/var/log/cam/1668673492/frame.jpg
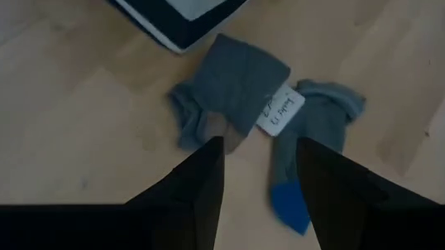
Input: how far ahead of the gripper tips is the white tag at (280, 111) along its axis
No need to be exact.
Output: 14 cm
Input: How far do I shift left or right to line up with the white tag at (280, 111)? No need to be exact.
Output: right: 3 cm
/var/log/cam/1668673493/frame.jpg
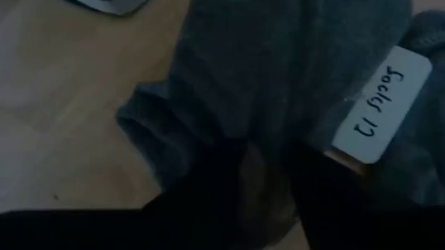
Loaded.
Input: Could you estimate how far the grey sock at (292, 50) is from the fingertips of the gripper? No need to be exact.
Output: 4 cm
